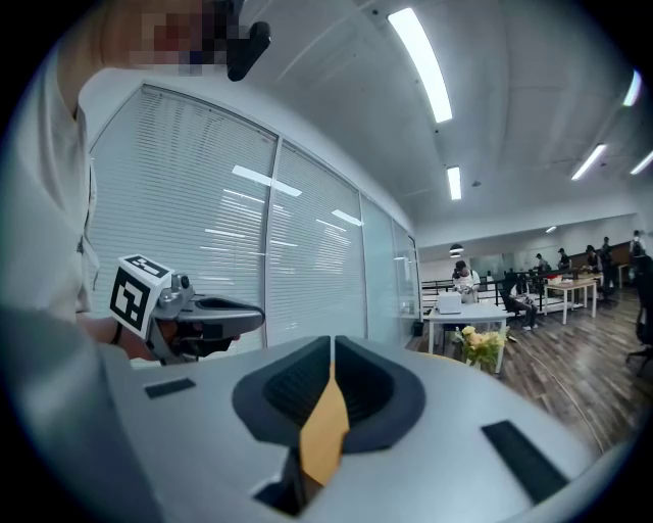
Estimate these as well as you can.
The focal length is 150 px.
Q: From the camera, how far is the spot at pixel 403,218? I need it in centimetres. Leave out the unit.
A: 332.2
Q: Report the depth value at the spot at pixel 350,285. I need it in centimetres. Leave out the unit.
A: 141.5
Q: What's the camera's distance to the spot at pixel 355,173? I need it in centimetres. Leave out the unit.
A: 183.9
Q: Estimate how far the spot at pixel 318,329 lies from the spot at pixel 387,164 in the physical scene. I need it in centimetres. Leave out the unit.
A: 332.8
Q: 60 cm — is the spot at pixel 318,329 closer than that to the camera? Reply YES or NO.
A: NO.
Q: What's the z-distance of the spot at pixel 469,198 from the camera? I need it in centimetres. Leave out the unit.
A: 325.1
